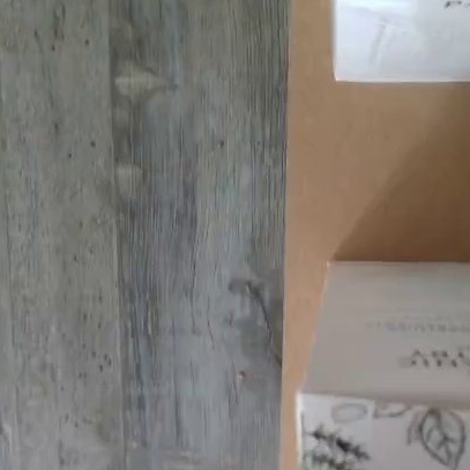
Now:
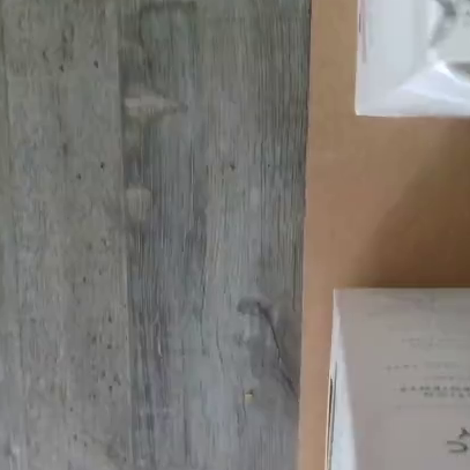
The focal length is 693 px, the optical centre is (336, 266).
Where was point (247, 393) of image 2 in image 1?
[239, 373]
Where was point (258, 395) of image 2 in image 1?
[249, 376]
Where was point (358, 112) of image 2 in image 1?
[338, 77]
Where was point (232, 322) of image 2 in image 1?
[223, 302]
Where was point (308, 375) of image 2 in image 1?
[291, 347]
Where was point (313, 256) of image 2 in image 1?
[295, 225]
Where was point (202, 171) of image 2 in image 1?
[192, 149]
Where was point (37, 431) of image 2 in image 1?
[29, 410]
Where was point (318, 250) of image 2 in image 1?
[299, 218]
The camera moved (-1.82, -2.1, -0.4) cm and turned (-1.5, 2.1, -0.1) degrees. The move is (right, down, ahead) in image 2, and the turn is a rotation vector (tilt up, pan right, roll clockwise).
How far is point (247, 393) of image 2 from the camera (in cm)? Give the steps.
Match in image 1: (239, 373)
Lens distortion: small
Without the rotation = (239, 373) rotated by (1.5, -2.1, 0.1) degrees = (213, 355)
Shift in y = 355 - 393 = -38 px
Pixels from centre = 355 - 266 = 89 px
Depth = (focal length · move down - pixels from centre · move ahead) / shift = (693 · (-2.1) - 89 · (-0.4)) / (-38) = (-1455.3 - (-35.6)) / (-38) = -1419.7 / (-38) = 37.4 cm
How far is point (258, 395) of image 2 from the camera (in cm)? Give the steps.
Match in image 1: (249, 376)
Lens distortion: small
Without the rotation = (249, 376) rotated by (1.5, -2.1, 0.1) degrees = (223, 358)
Shift in y = 358 - 395 = -37 px
Pixels from centre = 358 - 266 = 92 px
Depth = (focal length · move down - pixels from centre · move ahead) / shift = (693 · (-2.1) - 92 · (-0.4)) / (-37) = (-1455.3 - (-36.8)) / (-37) = -1418.5 / (-37) = 38.3 cm
